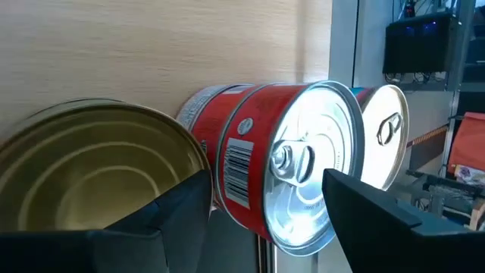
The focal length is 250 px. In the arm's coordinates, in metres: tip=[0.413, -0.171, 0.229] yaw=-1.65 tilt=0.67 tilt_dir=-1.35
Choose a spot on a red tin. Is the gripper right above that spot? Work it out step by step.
Red tin: at (288, 189)
Spot straight below the gripper: (270, 177)
Gap right in the image ≈ 0.006 m
Gap up in the image ≈ -0.006 m
Image right, in the arm's axes = (cos(yaw), sin(yaw)) = (cos(-1.65), sin(-1.65)) = (-0.079, -0.997)
Image up, in the arm's axes = (-sin(yaw), cos(yaw)) = (0.997, -0.079)
Move = gap right * image right + gap up * image up = 0.006 * (-0.079, -0.997) + (-0.006) * (0.997, -0.079) = (-0.006, -0.006) m
New position = tip + move = (0.413, -0.171) + (-0.006, -0.006) = (0.407, -0.177) m
Length of the move = sqrt((-0.006)^2 + (-0.006)^2) = 0.008 m
Lined up (within 0.02 m)? 0.008 < 0.02, so yes
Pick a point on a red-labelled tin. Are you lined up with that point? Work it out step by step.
Red-labelled tin: at (298, 171)
Spot straight below the gripper: (270, 177)
Gap right in the image ≈ 0.013 m
Gap up in the image ≈ 0.002 m
Image right, in the arm's axes = (cos(yaw), sin(yaw)) = (cos(-1.65), sin(-1.65)) = (-0.079, -0.997)
Image up, in the arm's axes = (-sin(yaw), cos(yaw)) = (0.997, -0.079)
Move = gap right * image right + gap up * image up = 0.013 * (-0.079, -0.997) + 0.002 * (0.997, -0.079) = (0.001, -0.013) m
New position = tip + move = (0.413, -0.171) + (0.001, -0.013) = (0.414, -0.184) m
Length of the move = sqrt(0.001^2 + (-0.013)^2) = 0.013 m
Lined up (within 0.02 m)? 0.013 < 0.02, so yes
